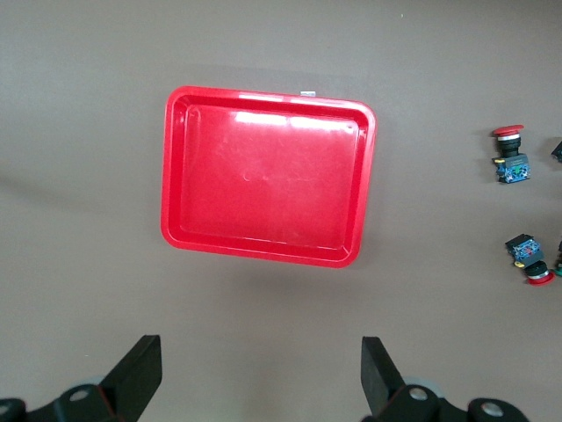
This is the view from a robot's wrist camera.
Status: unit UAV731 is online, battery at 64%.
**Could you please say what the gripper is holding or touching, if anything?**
The gripper does not appear to be holding or touching anything.

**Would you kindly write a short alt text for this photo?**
A robot gripper's view of a shiny red tray on a grey surface, with small button-like parts off to the right.

**Tell me which of the point at column 317, row 66 and the point at column 346, row 404 sits nearer to the lens.**
point at column 317, row 66

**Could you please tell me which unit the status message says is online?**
The unit reported online is UAV731.

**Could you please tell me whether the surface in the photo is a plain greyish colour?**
Yes, it is.

